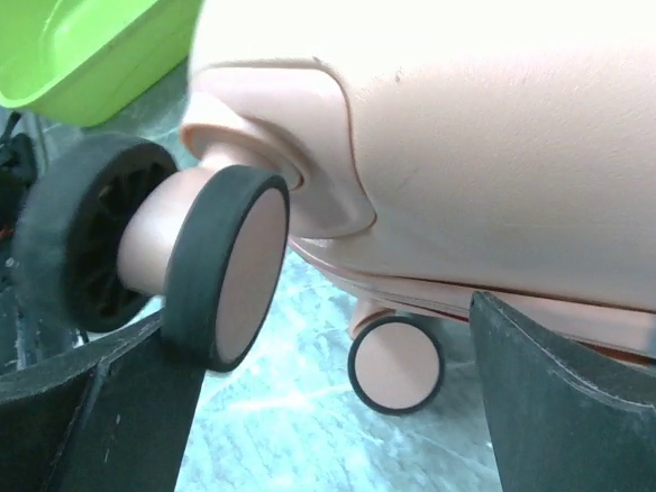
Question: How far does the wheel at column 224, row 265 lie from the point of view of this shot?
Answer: 11.2 centimetres

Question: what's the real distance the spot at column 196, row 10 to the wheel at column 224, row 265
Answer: 44.4 centimetres

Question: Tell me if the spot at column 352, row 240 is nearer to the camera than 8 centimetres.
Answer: no

